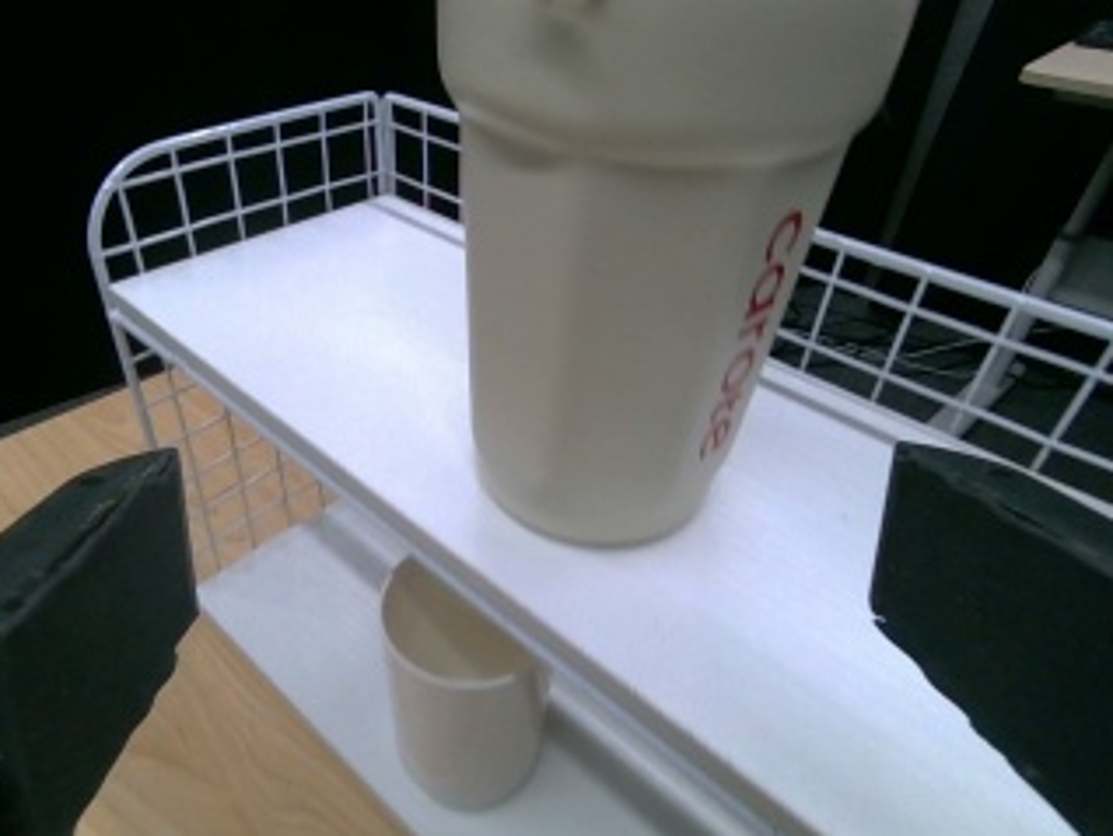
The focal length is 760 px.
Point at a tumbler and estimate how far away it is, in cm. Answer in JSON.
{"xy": [638, 316], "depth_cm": 15.3}
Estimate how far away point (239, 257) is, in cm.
33.0
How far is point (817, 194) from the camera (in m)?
0.149
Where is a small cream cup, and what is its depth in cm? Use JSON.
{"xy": [463, 711], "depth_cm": 27.4}
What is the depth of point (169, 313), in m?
0.291
